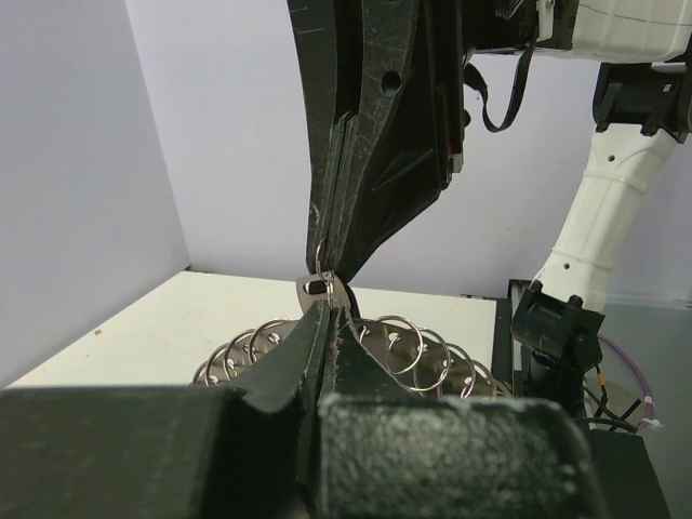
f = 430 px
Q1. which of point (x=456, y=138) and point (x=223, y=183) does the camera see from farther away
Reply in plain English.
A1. point (x=223, y=183)

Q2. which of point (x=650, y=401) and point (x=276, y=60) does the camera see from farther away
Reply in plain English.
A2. point (x=276, y=60)

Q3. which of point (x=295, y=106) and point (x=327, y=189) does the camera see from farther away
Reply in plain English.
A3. point (x=295, y=106)

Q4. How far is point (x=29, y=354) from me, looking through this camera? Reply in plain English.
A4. The camera is 27.0 inches from point (x=29, y=354).

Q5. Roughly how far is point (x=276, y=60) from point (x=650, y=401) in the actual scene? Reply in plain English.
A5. approx 30.5 inches

